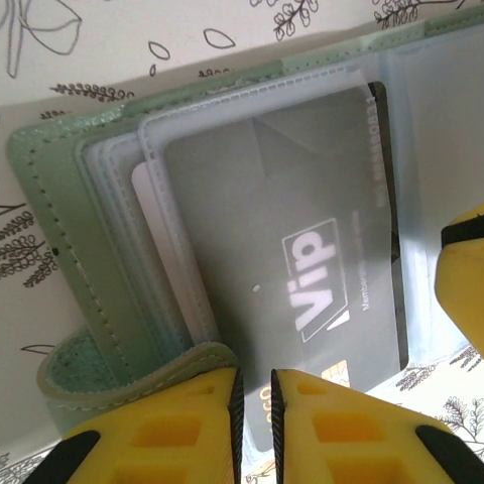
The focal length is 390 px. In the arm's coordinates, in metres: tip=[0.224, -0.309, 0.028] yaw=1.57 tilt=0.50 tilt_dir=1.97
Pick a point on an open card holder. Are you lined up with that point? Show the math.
Open card holder: pixel (46, 202)
Spot straight below the gripper: (250, 377)
Offset right in the image ≈ -0.039 m
Offset up in the image ≈ 0.046 m
Image right, in the arm's axes = (cos(yaw), sin(yaw)) = (cos(1.57), sin(1.57)) = (0.001, 1.000)
Image up, in the arm's axes = (-sin(yaw), cos(yaw)) = (-1.000, 0.001)
Move = offset right × image right + offset up × image up = -0.039 × (0.001, 1.000) + 0.046 × (-1.000, 0.001) = (-0.046, -0.039) m
Goal = tip + move = (0.224, -0.309) + (-0.046, -0.039) = (0.178, -0.348) m
Distance to move = √((-0.046)² + (-0.039)²) = 0.060 m
Lined up (within 0.02 m)? 0.060 ≥ 0.02, so no
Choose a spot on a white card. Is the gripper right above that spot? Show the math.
White card: pixel (162, 234)
Spot straight below the gripper: (250, 377)
Offset right in the image ≈ -0.019 m
Offset up in the image ≈ 0.039 m
Image right, in the arm's axes = (cos(yaw), sin(yaw)) = (cos(1.57), sin(1.57)) = (0.001, 1.000)
Image up, in the arm's axes = (-sin(yaw), cos(yaw)) = (-1.000, 0.001)
Move = offset right × image right + offset up × image up = -0.019 × (0.001, 1.000) + 0.039 × (-1.000, 0.001) = (-0.039, -0.019) m
Goal = tip + move = (0.224, -0.309) + (-0.039, -0.019) = (0.185, -0.328) m
Distance to move = √((-0.039)² + (-0.019)²) = 0.043 m
Lined up (within 0.02 m)? 0.043 ≥ 0.02, so no
